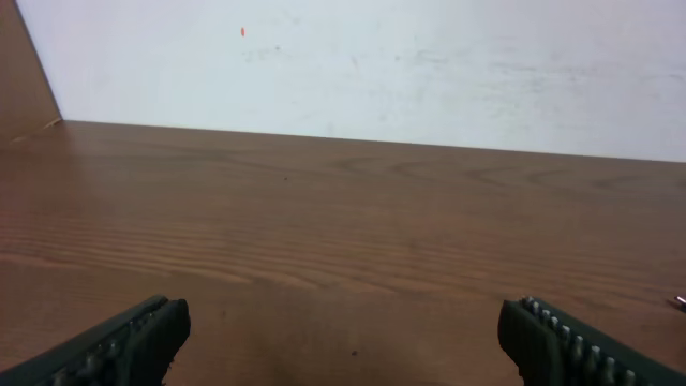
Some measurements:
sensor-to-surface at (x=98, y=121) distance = 631 millimetres
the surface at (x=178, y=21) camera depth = 535 millimetres
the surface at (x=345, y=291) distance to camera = 321 millimetres
